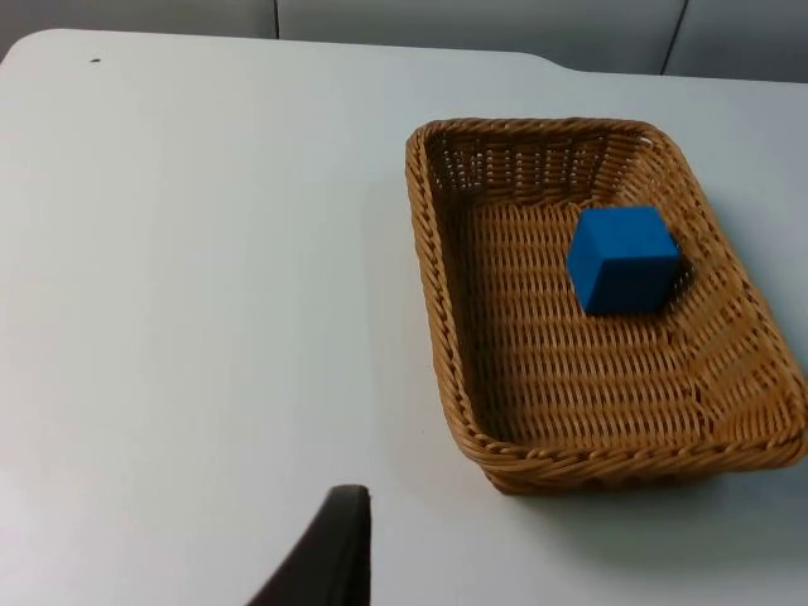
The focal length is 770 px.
Query: Which side should I shove the basket located at (562, 398) from, right or left, so it slides out of the frame across the closer side edge? Answer in JSON.
Result: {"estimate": "left"}
Query: Assuming x increases rightward, does the basket located at (562, 398) have a smaller x-coordinate than the image's centre pixel? Answer in JSON.
Result: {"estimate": "no"}
Query: To tow the blue cube located at (624, 255) further from the centre of the photo, which side of it should the rope be tied to, right or left? Answer in JSON.
Result: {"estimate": "right"}
